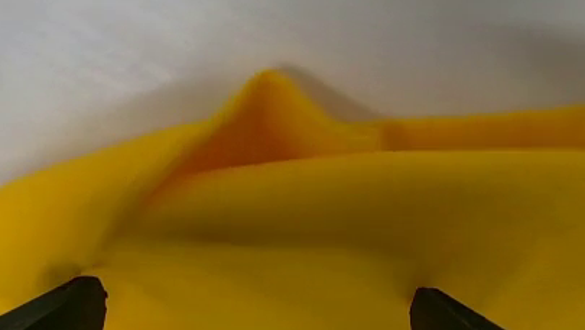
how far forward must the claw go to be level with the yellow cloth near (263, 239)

1.3 cm

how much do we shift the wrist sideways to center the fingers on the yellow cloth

0.2 cm to the right

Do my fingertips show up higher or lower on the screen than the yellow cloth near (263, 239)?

lower

